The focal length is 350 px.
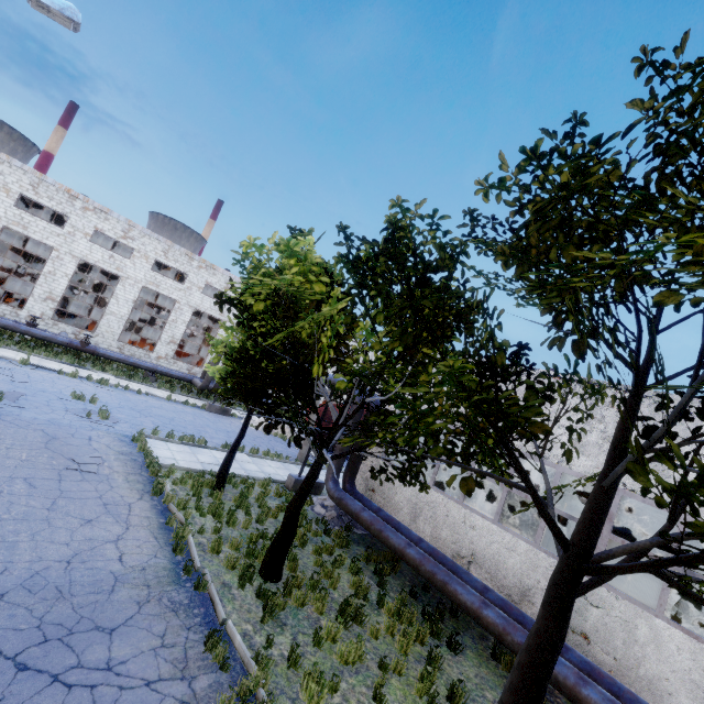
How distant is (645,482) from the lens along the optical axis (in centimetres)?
399

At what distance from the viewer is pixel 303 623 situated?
7578mm

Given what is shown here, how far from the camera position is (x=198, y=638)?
20.3 feet

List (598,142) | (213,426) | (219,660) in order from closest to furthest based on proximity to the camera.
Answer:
(598,142) < (219,660) < (213,426)

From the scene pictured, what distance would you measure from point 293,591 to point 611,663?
776cm

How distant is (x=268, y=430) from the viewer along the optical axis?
8719 millimetres

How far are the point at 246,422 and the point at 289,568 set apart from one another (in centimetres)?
506

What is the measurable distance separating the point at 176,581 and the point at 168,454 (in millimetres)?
7692

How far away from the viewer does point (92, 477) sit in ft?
33.2

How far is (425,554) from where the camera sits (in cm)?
1046

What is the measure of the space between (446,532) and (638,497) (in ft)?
18.9

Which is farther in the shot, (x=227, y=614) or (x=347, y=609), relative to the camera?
(x=347, y=609)

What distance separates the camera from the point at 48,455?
409 inches

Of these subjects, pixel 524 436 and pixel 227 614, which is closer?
pixel 524 436

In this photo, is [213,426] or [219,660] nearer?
[219,660]

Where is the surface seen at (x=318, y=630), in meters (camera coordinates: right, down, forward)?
(-0.72, 5.96, 7.53)

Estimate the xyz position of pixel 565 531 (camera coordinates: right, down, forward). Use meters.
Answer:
(18.45, 15.51, 30.36)

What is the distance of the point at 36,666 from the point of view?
4.78m

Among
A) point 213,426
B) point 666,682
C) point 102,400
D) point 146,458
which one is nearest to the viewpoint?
point 666,682

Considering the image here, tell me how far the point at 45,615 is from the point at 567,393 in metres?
9.77

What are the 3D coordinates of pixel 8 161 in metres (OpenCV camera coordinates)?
(-23.24, -12.90, 23.80)

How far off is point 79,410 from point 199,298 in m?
19.6

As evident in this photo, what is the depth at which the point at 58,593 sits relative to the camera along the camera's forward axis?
6.01 meters
